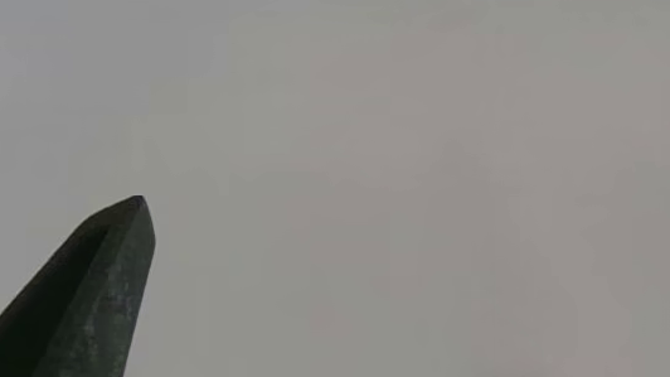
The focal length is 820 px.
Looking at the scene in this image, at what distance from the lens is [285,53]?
0.993ft

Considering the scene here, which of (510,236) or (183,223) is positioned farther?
(183,223)

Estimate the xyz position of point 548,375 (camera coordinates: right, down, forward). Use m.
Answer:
(0.051, 0.044, 0.188)

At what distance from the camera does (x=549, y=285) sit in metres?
0.207

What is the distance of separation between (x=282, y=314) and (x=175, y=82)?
0.121 metres

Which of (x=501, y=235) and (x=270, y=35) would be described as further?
(x=270, y=35)

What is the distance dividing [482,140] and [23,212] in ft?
0.487

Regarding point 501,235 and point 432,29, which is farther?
point 432,29

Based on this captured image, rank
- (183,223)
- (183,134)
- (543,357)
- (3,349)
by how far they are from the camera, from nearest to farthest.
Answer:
(3,349), (543,357), (183,223), (183,134)

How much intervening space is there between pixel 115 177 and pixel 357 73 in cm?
8.8

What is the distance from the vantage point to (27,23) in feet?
1.162

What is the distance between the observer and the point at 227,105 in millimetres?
288

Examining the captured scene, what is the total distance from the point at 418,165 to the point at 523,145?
0.032m

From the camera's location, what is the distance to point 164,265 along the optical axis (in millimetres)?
239

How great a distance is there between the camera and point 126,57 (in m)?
0.321

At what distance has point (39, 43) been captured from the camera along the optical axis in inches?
13.40

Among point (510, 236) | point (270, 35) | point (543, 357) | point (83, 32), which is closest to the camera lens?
point (543, 357)

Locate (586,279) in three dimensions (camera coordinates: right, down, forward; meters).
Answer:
(0.065, 0.024, 0.206)

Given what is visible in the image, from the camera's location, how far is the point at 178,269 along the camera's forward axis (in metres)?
0.236

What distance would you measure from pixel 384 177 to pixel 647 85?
0.089 meters

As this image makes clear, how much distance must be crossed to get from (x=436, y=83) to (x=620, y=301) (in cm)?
10.5

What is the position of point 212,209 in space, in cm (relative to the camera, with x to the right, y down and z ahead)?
(-3.7, 0.7, 25.2)

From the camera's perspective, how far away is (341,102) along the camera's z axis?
0.277 meters
